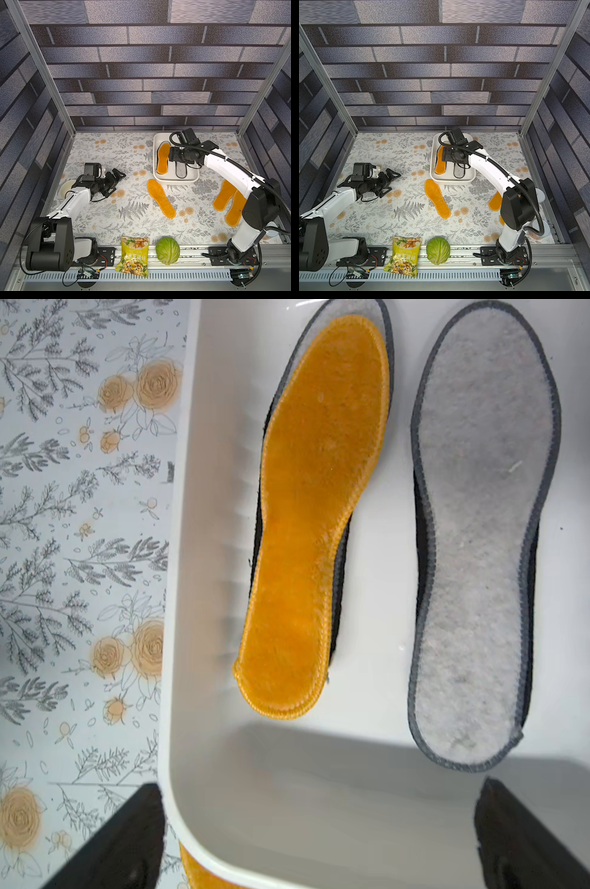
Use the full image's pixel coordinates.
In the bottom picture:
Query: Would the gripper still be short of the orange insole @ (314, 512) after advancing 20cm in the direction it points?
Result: No.
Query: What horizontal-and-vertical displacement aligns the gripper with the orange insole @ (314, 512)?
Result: 0.3cm to the left and 1.1cm up.
